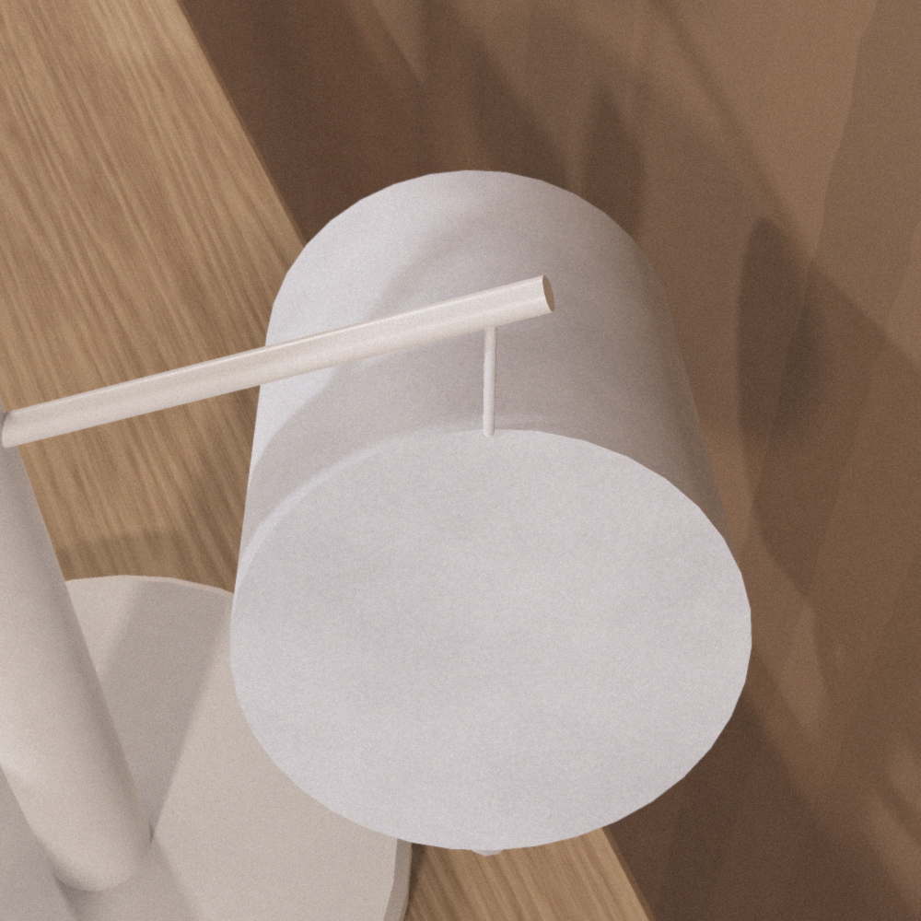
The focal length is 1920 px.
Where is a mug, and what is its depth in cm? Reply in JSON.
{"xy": [472, 558], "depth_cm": 31.0}
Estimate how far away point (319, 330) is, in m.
0.351
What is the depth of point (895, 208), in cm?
36.3
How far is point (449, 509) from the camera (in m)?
0.305
